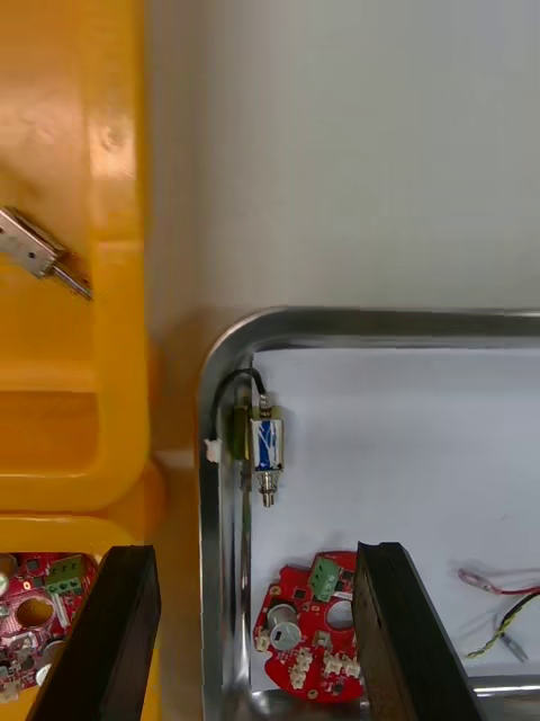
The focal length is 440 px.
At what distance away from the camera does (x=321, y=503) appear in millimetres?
232

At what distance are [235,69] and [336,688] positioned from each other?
31.9 centimetres

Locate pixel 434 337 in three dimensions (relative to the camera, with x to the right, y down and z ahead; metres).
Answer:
(0.075, -0.005, 0.188)

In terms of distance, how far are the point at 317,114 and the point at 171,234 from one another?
0.08 metres

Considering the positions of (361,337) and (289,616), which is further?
(289,616)

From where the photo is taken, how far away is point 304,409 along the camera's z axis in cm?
21.9

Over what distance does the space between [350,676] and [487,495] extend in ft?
0.41

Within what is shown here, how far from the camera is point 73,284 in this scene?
0.19 meters

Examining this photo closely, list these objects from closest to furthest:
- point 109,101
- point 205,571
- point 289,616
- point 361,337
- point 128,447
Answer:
point 109,101 < point 128,447 < point 361,337 < point 205,571 < point 289,616

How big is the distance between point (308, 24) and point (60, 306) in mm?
162

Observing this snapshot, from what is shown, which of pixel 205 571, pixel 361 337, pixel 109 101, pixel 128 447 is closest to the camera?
pixel 109 101

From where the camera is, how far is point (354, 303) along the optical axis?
21.1cm

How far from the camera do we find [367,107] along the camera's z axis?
0.19 m

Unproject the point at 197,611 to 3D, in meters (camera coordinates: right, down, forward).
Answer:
(-0.034, 0.145, 0.243)

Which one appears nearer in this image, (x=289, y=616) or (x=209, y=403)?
(x=209, y=403)

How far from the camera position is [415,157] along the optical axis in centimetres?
19.7

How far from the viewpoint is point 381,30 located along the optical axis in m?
0.18

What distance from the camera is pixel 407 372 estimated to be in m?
0.22

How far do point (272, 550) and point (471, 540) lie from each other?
11.2 cm

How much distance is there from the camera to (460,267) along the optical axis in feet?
0.69

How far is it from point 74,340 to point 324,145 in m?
0.14

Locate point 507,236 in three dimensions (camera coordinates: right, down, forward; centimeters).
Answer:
(11.8, -5.4, 20.8)

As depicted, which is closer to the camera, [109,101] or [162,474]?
[109,101]
